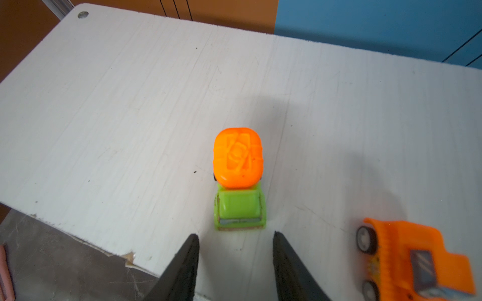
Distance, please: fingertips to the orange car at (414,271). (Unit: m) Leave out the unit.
0.079
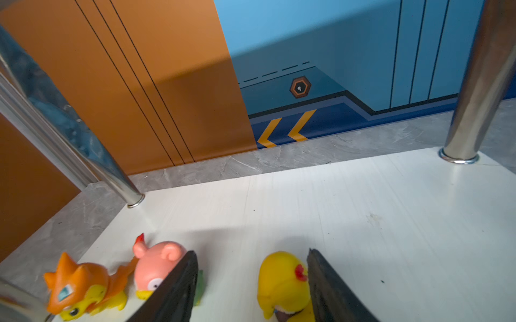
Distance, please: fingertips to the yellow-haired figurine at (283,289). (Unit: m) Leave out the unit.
0.033
